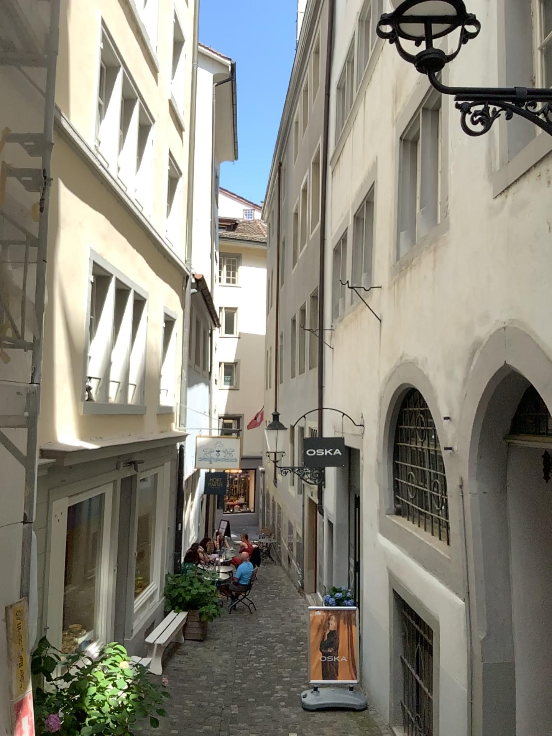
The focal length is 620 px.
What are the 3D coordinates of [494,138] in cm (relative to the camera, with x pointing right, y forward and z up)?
(145, 410, 152)

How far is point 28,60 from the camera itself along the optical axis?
10.2ft

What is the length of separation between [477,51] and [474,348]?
218 cm

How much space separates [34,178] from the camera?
291 cm

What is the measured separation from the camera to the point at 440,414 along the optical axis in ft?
16.2

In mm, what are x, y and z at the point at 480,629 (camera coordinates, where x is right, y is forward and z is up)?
(1487, 4516, -1932)

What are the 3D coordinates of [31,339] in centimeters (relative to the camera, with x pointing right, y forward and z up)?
(-124, 312, 13)

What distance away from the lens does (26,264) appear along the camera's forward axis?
9.84 feet

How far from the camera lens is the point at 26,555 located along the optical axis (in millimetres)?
3189

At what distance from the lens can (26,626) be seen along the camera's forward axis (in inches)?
126

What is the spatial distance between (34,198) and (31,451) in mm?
1292

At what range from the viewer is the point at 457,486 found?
4.70 metres

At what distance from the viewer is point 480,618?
4520 mm

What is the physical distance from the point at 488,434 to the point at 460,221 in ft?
5.31

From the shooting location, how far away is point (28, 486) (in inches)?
126
